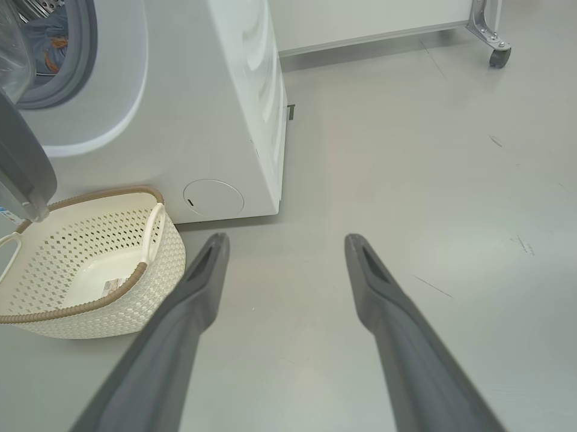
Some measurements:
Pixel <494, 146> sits 26.0 in from the camera.
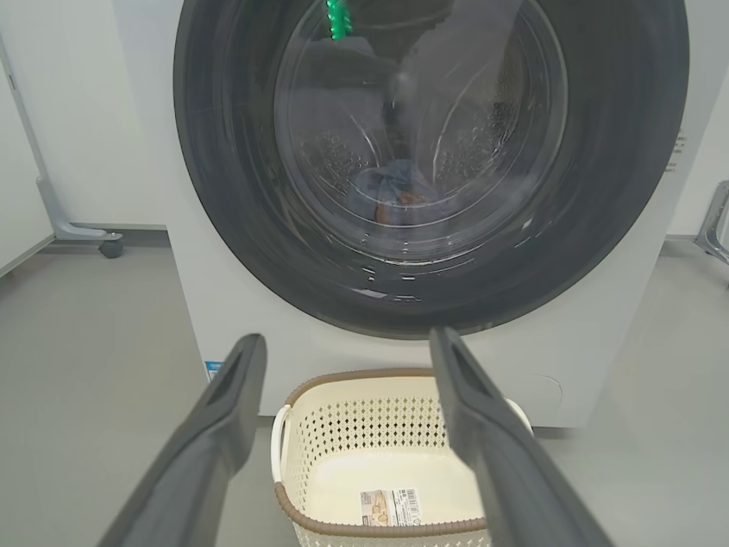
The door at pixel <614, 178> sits 16.8 in from the camera.
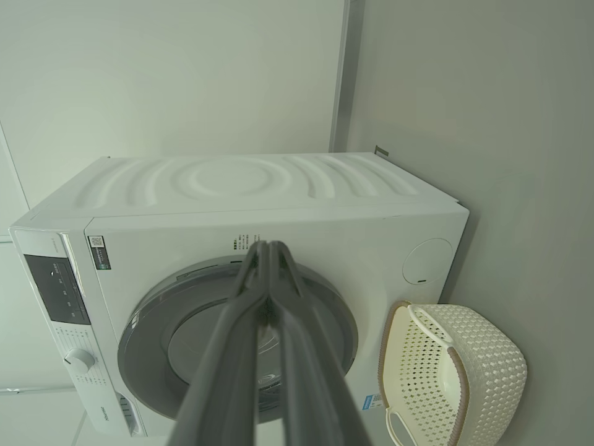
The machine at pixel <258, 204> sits 22.8 in from the camera.
